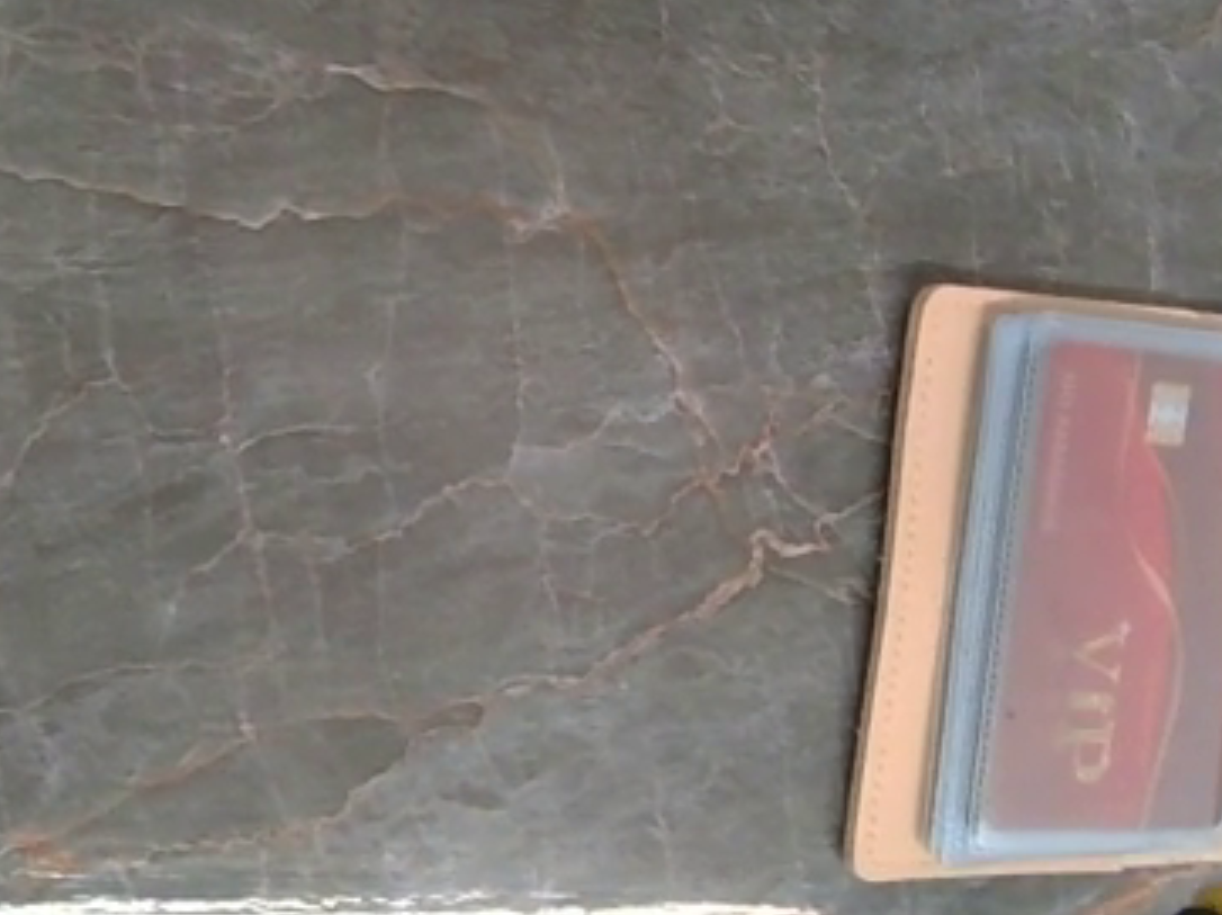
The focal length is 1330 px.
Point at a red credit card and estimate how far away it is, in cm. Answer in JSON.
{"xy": [1159, 447], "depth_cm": 23.4}
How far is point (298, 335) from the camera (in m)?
0.20
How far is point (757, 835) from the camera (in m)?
0.23
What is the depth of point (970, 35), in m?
0.22
